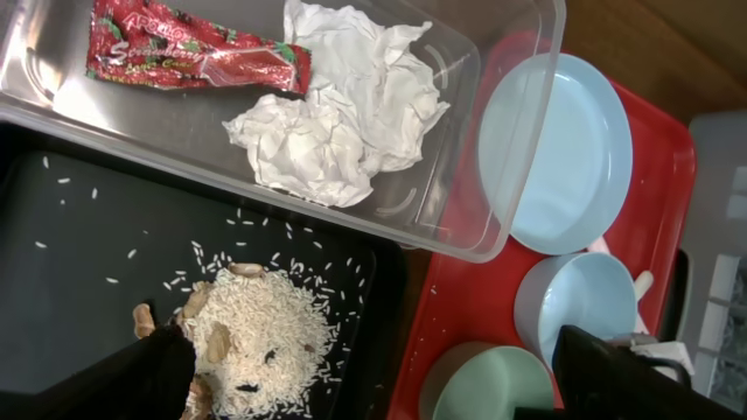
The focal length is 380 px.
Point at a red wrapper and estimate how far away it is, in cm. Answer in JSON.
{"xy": [193, 53], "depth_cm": 24.2}
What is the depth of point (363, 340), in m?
0.306
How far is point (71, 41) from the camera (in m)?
0.231
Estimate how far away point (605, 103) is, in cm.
37.9
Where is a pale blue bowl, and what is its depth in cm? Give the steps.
Pixel: (584, 303)
Edges: (516, 328), (630, 277)
Size in pixels = sqrt((630 - 516)**2 + (328 - 277)**2) = 125 px
Physical size ~ 12.0 cm
Distance = focal length * physical size / size in pixels = 380 * 12.0 / 125 = 36.5 cm
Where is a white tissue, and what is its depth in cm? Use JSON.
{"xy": [333, 111], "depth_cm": 27.8}
